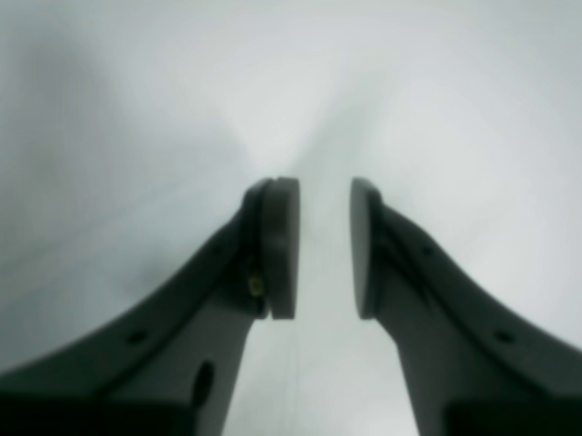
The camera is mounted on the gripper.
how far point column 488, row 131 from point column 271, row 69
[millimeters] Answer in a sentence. A straight line from point column 488, row 131 to point column 271, row 69 would be 183 millimetres long.
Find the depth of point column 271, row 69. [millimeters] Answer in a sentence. Along the camera's viewing axis, point column 271, row 69 is 249 millimetres out.
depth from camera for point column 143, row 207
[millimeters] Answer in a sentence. The image puts point column 143, row 207 at a depth of 217 millimetres.
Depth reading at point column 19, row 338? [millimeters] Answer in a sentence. Point column 19, row 338 sits 194 millimetres from the camera.
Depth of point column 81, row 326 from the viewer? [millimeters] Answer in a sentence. By my estimate, point column 81, row 326 is 198 millimetres from the camera.
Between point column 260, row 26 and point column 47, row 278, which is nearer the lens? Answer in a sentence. Between point column 47, row 278 and point column 260, row 26, the lens is nearest to point column 47, row 278.
